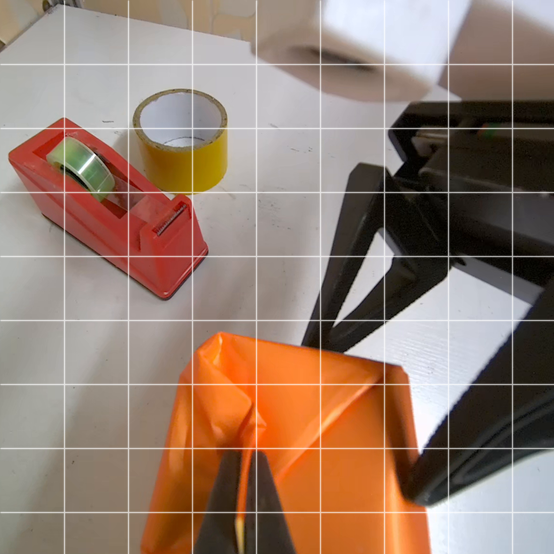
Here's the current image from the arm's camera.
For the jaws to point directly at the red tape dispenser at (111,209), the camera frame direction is up.
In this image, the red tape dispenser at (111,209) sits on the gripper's left.
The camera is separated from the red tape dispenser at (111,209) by 24.0 cm.
